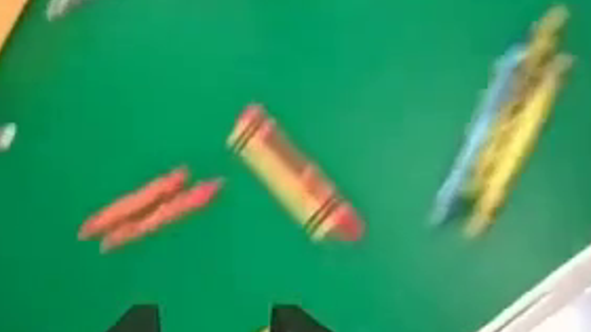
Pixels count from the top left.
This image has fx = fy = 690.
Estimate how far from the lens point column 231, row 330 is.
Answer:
About 37.9 centimeters.
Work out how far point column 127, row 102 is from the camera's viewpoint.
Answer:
About 42.3 centimeters.
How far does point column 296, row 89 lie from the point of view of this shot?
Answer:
About 36.7 centimeters.
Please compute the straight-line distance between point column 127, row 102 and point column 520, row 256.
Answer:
About 24.1 centimeters.
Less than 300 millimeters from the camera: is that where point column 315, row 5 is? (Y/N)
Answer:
N.
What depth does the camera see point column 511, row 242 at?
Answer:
About 31.4 centimeters.
